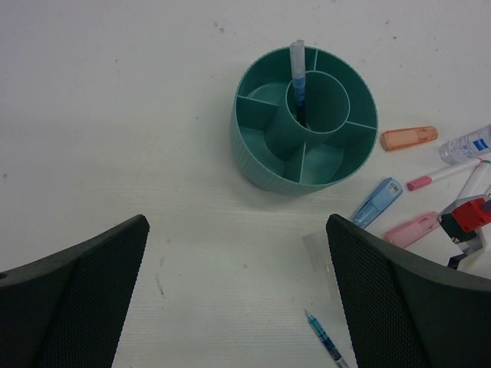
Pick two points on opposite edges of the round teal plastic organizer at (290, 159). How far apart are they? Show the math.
Physical size ≈ 15.1 cm
Opposite edges: (231, 121), (377, 121)
Size in pixels = 377 − 231 = 146 px
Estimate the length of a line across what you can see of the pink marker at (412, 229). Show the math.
Physical size ≈ 2.4 cm
Opposite edges: (409, 222), (417, 239)
Size in pixels = √((417 − 409)² + (239 − 222)²) = 19 px
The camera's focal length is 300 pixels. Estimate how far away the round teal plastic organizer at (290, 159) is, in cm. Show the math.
Depth = focal length × physical size / size in pixels = 300 × 15.1 / 146 = 31.0 cm
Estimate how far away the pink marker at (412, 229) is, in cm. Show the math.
Depth = focal length × physical size / size in pixels = 300 × 2.4 / 19 = 37.9 cm
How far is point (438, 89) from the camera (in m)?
0.442
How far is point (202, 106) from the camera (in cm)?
37.9
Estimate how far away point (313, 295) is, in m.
0.356
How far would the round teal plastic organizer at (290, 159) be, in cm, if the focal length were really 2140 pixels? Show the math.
Depth = focal length × physical size / size in pixels = 2140 × 15.1 / 146 = 221.3 cm
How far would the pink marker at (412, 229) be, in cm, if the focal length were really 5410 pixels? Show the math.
Depth = focal length × physical size / size in pixels = 5410 × 2.4 / 19 = 683.4 cm
